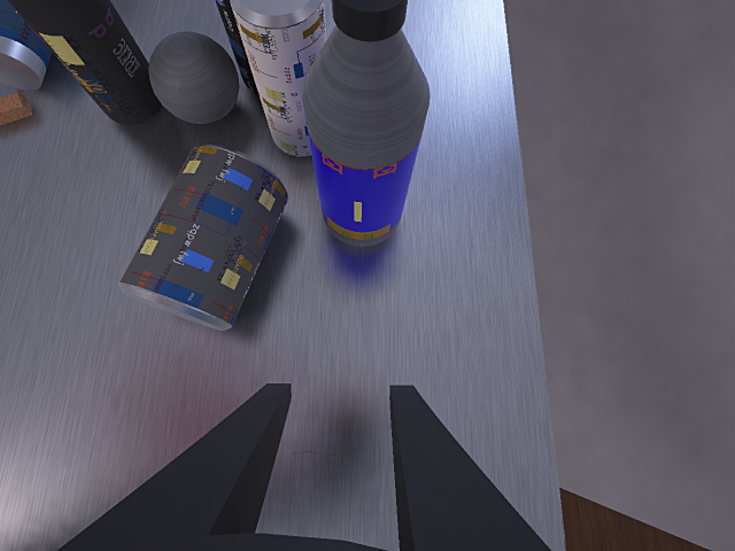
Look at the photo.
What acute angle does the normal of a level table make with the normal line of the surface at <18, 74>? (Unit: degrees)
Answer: 90 deg.
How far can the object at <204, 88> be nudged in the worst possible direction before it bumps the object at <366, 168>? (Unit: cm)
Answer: 9.9cm.
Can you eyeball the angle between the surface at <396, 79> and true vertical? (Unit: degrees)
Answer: 27 deg.
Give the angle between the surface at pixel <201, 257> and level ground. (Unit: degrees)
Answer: 25 deg.
